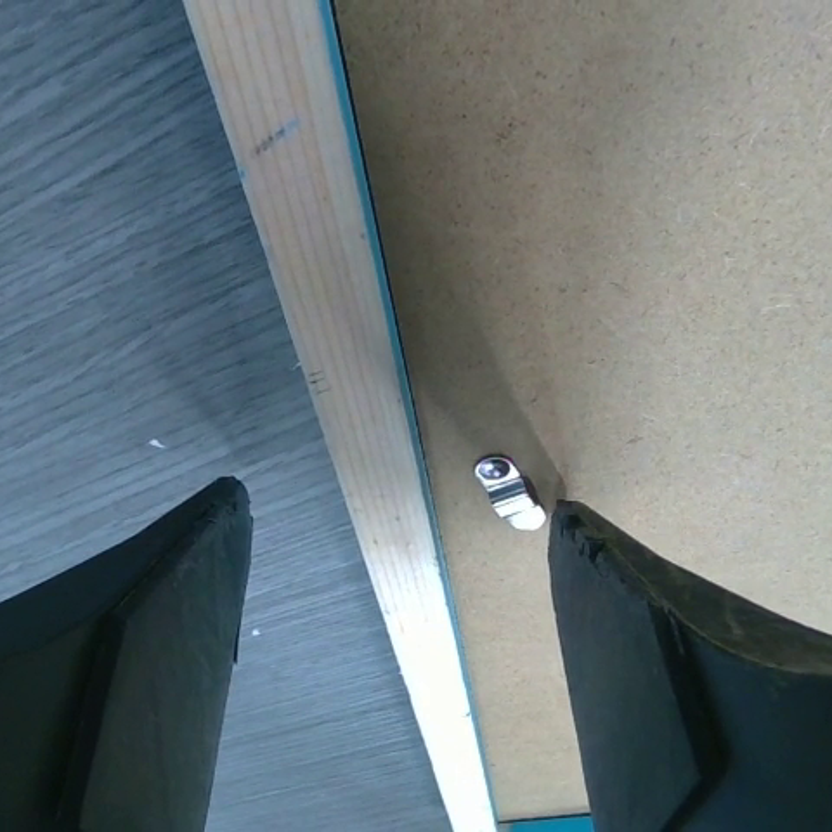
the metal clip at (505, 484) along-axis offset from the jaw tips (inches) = 0.4
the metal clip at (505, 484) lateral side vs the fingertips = right
